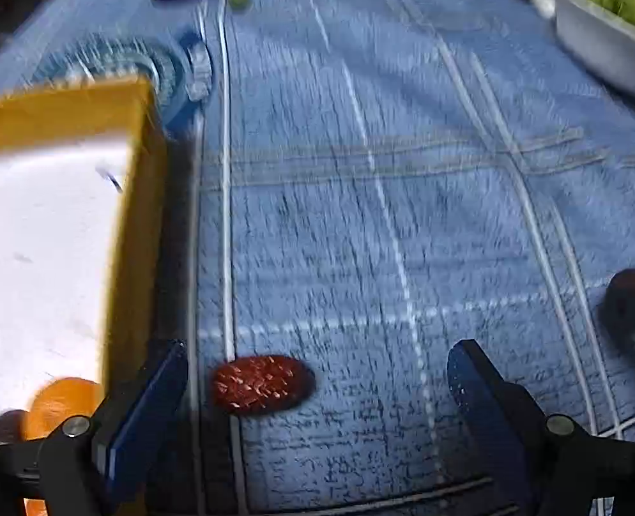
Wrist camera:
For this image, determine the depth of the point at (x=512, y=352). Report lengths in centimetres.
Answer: Roughly 14.0 cm.
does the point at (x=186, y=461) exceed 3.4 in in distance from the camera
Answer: Yes
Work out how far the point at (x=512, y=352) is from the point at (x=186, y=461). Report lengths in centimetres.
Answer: approx 12.9 cm
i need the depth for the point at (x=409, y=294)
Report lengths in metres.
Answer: Roughly 0.150 m from the viewpoint.
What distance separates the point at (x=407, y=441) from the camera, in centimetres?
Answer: 12.5 cm from the camera.
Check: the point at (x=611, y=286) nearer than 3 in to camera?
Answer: No
